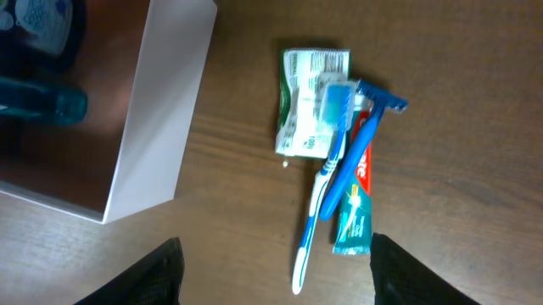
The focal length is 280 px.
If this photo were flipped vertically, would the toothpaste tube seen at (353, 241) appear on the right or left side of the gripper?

right

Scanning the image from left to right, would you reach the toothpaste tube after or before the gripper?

after

